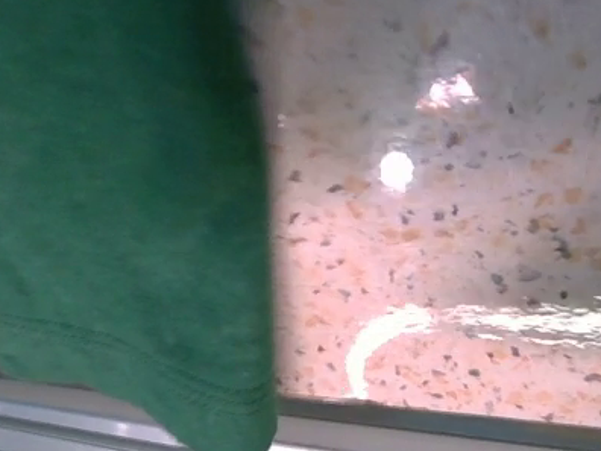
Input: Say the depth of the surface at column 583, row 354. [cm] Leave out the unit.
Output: 10.5
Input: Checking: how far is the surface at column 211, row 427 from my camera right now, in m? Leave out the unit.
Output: 0.131
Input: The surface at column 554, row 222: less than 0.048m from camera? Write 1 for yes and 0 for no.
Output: 0
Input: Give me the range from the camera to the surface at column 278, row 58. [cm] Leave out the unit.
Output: 9.0
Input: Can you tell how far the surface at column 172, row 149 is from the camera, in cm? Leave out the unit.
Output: 9.9
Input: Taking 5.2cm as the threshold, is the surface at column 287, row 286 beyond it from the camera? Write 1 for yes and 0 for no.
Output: 1
